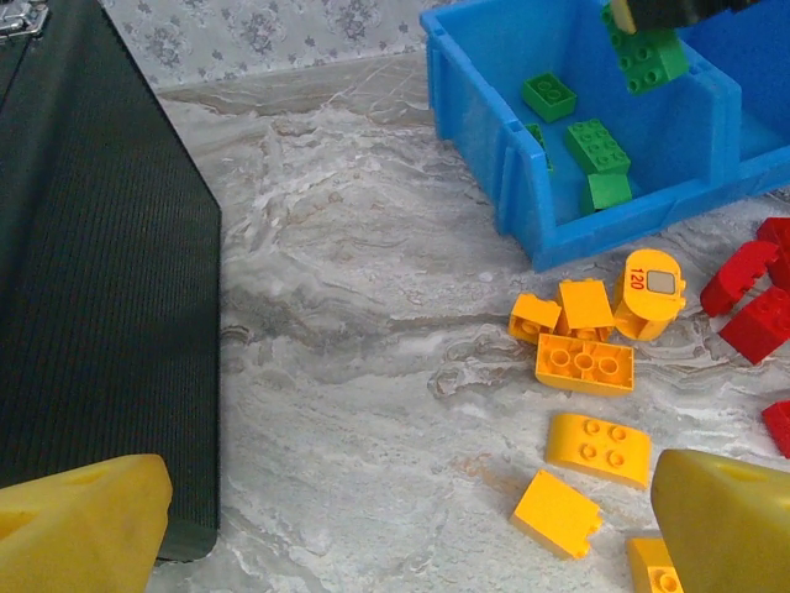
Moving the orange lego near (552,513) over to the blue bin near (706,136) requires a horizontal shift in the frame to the right.
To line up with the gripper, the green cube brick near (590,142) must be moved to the left in this image.
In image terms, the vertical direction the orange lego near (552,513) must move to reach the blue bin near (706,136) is up.
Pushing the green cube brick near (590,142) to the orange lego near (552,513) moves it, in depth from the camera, closer
